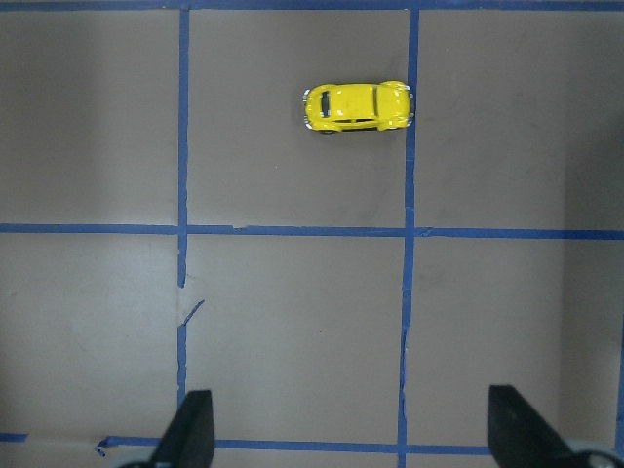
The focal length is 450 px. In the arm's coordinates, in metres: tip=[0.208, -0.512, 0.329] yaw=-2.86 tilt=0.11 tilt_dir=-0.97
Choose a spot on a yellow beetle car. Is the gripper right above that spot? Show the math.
Yellow beetle car: pixel (336, 107)
Where the gripper would land: (336, 289)
Error right in the image ≈ 0.003 m
Error up in the image ≈ 0.190 m
Image right, in the arm's axes = (cos(yaw), sin(yaw)) = (cos(-2.86), sin(-2.86)) = (-0.961, -0.278)
Image up, in the arm's axes = (-sin(yaw), cos(yaw)) = (0.278, -0.961)
Move = error right × image right + error up × image up = 0.003 × (-0.961, -0.278) + 0.190 × (0.278, -0.961) = (0.050, -0.183) m
Target = tip + move = (0.208, -0.512) + (0.050, -0.183) = (0.258, -0.695) m
Distance to move = √(0.050² + (-0.183)²) = 0.190 m
Lined up (within 0.02 m)? 0.190 ≥ 0.02, so no
